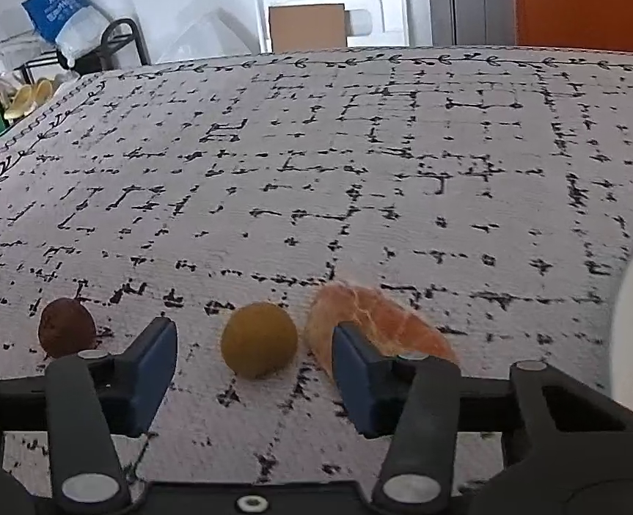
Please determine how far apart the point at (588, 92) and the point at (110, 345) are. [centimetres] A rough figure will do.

32 cm

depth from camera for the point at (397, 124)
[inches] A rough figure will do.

13 in

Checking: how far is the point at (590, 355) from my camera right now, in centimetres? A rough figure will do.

18 cm

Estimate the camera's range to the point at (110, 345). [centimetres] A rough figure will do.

22 cm

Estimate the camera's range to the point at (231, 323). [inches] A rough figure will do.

8 in

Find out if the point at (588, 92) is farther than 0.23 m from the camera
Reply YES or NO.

YES

